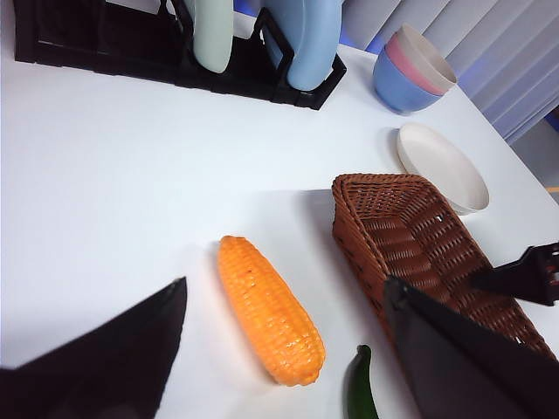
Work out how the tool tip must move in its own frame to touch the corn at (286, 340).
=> Shift 0.1 cm left, 12.4 cm down and 13.8 cm forward.
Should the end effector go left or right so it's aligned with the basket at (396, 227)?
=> Right, I think.
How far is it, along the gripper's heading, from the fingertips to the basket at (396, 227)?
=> About 38.1 cm.
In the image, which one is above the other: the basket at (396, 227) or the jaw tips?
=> The basket at (396, 227) appears above the jaw tips in the image.
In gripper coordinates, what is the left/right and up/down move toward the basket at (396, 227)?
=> To line the gripper up with the basket at (396, 227) in its own frame, it should move 14.6 cm right and 13.5 cm down.
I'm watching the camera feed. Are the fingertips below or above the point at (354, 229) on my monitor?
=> In the picture, the fingertips are below the point at (354, 229).
